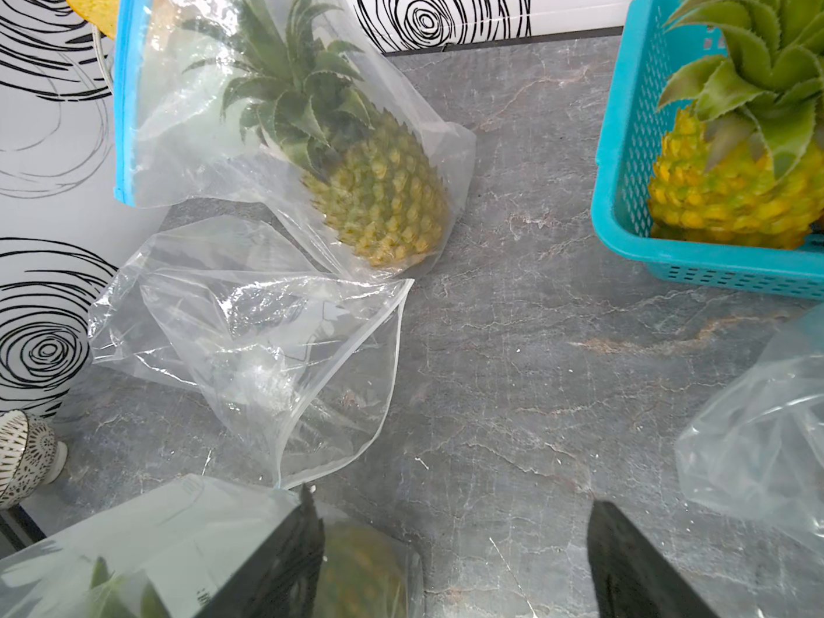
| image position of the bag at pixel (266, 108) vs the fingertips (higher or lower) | higher |
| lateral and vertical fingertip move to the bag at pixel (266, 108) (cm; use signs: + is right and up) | (-11.8, +7.8) |
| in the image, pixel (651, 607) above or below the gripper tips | below |
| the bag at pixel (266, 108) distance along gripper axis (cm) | 19.9 |
